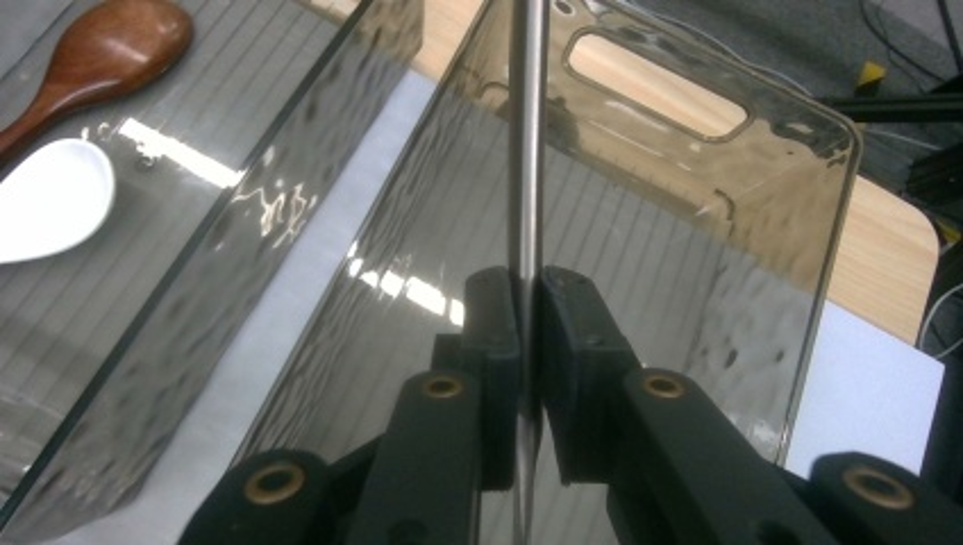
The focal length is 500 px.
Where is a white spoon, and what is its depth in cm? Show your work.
Location: (46, 198)
Opposite edges: (57, 141), (57, 253)
Size in the image = 253 − 141 = 112 px
Actual size ≈ 4.4 cm
Depth = focal length × actual size ÷ size in the image = 500 × 4.4 ÷ 112 = 19.6 cm
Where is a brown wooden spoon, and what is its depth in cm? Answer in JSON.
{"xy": [98, 55], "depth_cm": 21.3}
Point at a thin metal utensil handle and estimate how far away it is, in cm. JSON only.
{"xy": [523, 137], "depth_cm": 9.1}
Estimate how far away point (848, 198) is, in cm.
18.3
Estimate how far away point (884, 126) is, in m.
1.070
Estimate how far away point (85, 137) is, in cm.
21.8
